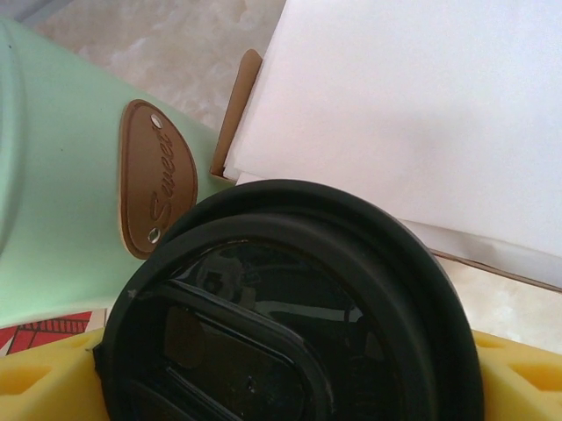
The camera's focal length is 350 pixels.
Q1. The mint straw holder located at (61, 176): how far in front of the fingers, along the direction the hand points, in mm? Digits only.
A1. 17

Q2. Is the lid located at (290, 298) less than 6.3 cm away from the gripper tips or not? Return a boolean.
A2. true

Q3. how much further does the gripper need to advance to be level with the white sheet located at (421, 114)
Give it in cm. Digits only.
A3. 6.9

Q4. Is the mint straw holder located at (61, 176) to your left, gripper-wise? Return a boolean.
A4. true

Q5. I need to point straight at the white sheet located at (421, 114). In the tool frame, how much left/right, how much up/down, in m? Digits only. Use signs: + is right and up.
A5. (0.055, 0.049)

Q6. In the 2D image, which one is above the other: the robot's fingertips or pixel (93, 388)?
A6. the robot's fingertips

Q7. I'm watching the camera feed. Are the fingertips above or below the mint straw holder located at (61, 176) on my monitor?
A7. below

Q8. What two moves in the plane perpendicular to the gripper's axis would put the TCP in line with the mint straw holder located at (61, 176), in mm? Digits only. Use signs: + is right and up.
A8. (-58, 42)

